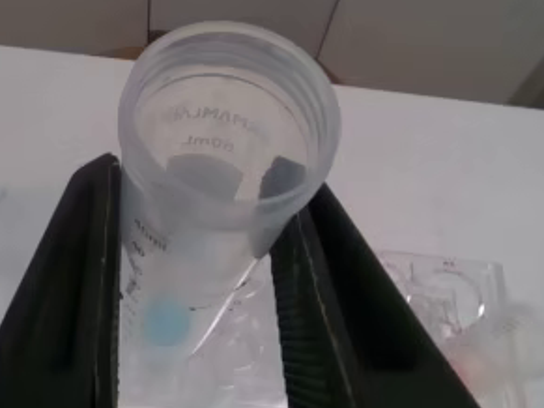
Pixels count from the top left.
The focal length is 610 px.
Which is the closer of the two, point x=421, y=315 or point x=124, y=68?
point x=421, y=315
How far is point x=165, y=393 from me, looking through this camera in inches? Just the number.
13.4
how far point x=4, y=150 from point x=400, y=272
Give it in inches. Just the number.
10.6
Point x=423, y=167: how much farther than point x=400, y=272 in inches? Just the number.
4.6
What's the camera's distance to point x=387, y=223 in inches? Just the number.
17.0
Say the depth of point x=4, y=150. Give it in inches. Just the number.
15.7
